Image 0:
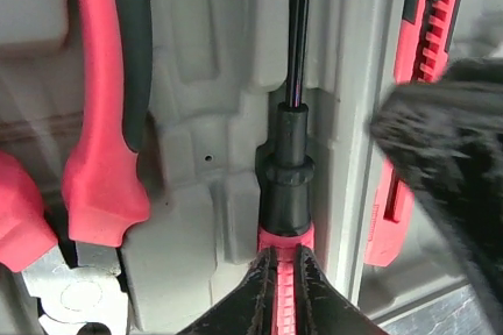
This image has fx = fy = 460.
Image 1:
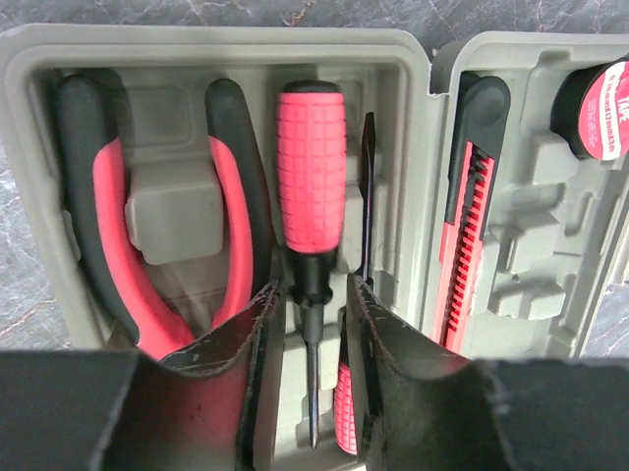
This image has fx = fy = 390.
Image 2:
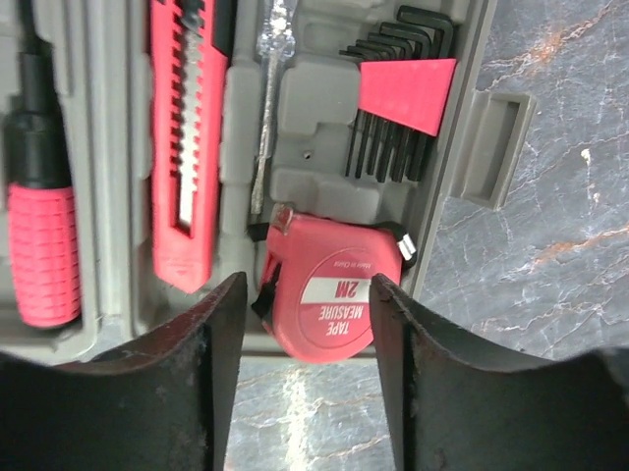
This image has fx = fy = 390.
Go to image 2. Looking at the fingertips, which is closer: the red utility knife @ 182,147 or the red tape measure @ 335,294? The red tape measure
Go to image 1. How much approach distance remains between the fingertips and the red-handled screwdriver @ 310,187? About 1.1 cm
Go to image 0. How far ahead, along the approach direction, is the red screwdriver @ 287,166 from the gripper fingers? About 1.4 cm
